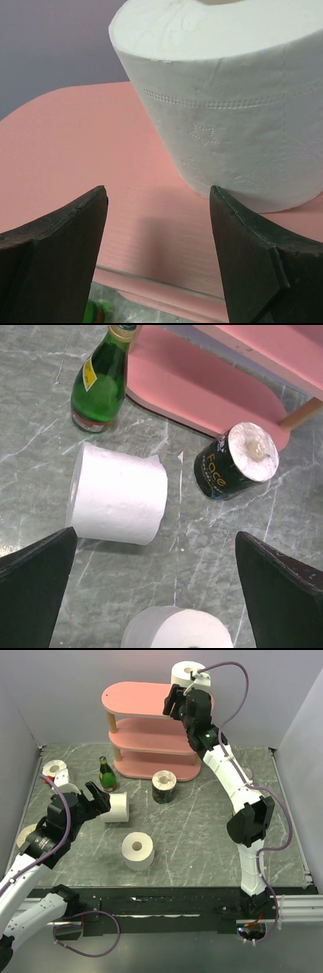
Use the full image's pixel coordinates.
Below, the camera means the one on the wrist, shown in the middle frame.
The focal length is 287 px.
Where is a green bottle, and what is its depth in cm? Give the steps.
Pixel: (102, 386)
Endpoints: (79, 370), (126, 381)
Span in the image = √((126 − 79)² + (381 − 370)²) = 48 px
Actual span ≈ 5.8 cm
Distance from the camera = focal length × actual span ÷ span in the image = 287 × 5.8 ÷ 48 = 34.7 cm
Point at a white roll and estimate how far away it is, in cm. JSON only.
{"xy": [119, 504], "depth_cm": 31.6}
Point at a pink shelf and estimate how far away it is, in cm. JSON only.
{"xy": [210, 386], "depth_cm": 54.6}
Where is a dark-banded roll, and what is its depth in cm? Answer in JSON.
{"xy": [236, 463], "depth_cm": 41.3}
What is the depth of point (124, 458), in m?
0.34
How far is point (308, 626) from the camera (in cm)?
7.3
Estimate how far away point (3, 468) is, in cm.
37.3
